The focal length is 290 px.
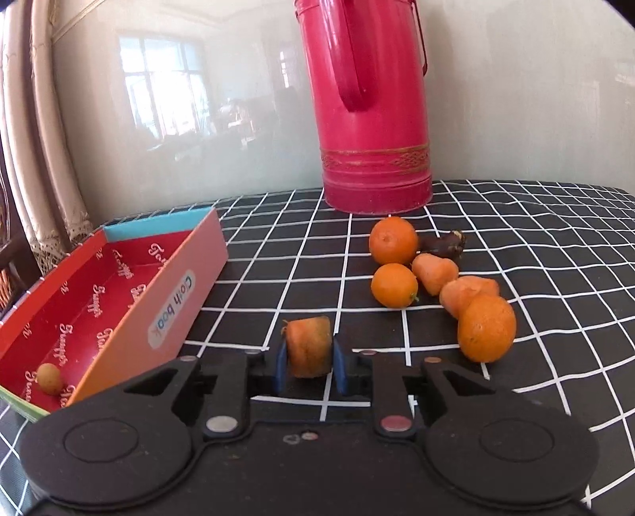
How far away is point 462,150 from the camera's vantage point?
396 mm

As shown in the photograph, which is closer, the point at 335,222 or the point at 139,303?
the point at 139,303

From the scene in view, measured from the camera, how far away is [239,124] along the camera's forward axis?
0.435 meters

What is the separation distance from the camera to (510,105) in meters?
0.337

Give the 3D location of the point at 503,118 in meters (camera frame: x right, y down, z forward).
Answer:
(0.309, -0.242, 0.352)

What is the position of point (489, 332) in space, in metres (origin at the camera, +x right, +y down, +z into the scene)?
(0.091, 0.032, 0.129)

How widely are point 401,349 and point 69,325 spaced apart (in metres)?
0.306

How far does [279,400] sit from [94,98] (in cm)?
68.0

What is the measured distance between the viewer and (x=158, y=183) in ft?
1.673

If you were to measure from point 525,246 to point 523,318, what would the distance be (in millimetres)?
109

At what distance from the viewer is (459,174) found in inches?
16.37

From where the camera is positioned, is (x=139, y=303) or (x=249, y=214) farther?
(x=249, y=214)

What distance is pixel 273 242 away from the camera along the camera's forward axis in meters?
0.311

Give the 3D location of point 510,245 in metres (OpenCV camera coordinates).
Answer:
(0.192, -0.024, 0.236)

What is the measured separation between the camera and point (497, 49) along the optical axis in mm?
292

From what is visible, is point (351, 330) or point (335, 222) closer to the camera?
point (351, 330)

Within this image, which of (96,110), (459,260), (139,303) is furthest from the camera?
(96,110)

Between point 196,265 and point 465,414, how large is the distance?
21.4 centimetres

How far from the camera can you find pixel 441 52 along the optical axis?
0.321 meters

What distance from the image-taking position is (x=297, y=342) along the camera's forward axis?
0.127 metres

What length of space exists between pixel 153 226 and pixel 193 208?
19.3cm

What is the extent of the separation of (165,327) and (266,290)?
9.0cm

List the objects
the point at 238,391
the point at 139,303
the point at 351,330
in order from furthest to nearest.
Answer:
the point at 351,330
the point at 139,303
the point at 238,391
